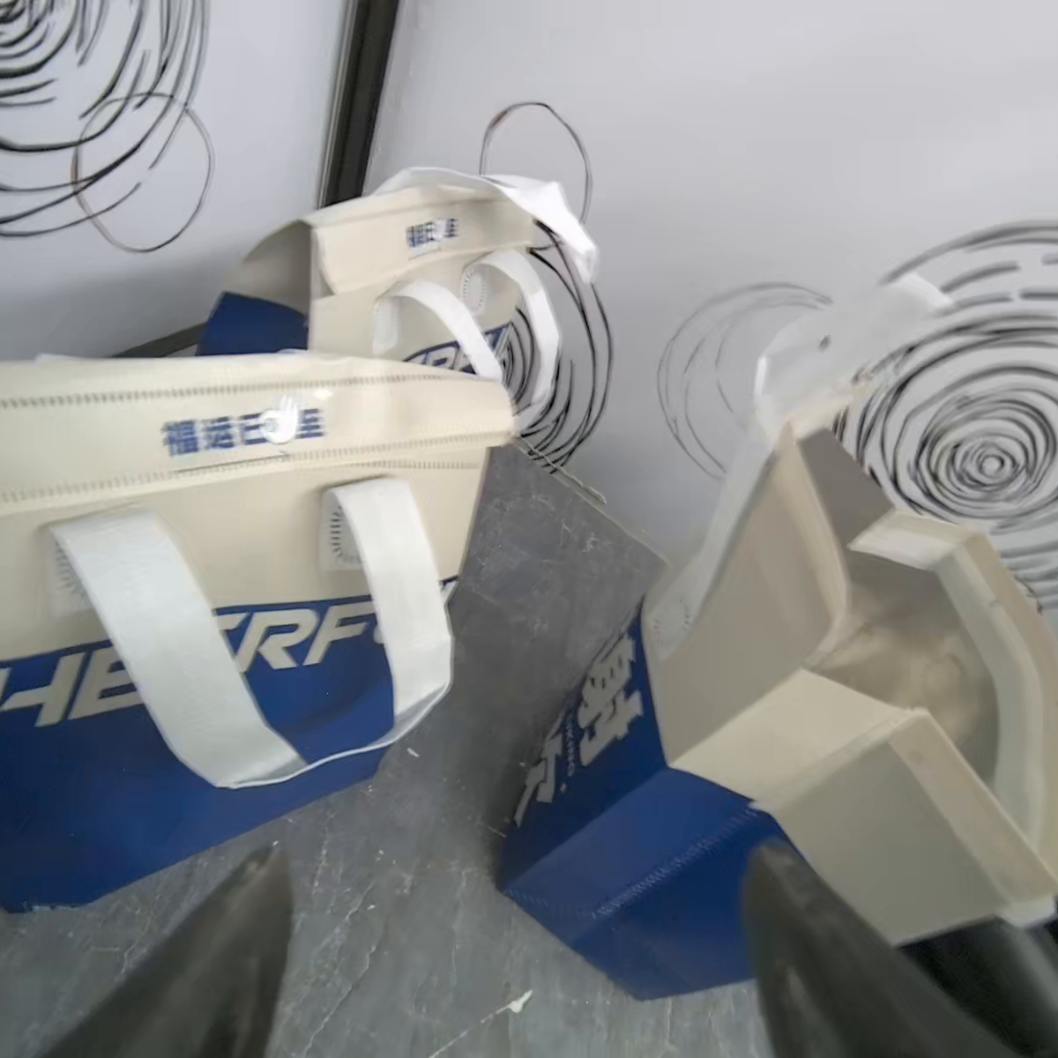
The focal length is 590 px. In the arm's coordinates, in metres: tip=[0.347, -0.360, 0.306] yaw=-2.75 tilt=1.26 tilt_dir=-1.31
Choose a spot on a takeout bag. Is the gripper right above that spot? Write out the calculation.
Takeout bag: pixel (136, 563)
Spot straight below the gripper: (287, 1054)
Gap right in the image ~ -0.092 m
Gap up in the image ~ 0.082 m
Image right, in the arm's axes = (cos(yaw), sin(yaw)) = (cos(-2.75), sin(-2.75)) = (-0.924, -0.382)
Image up, in the arm's axes = (-sin(yaw), cos(yaw)) = (0.382, -0.924)
Move = gap right * image right + gap up * image up = -0.092 * (-0.924, -0.382) + 0.082 * (0.382, -0.924) = (0.116, -0.041) m
Target = tip + move = (0.347, -0.360) + (0.116, -0.041) = (0.463, -0.401) m
Distance to move = sqrt(0.116**2 + (-0.041)**2) = 0.123 m
Lined up (within 0.02 m)? 0.123 >= 0.02, so no
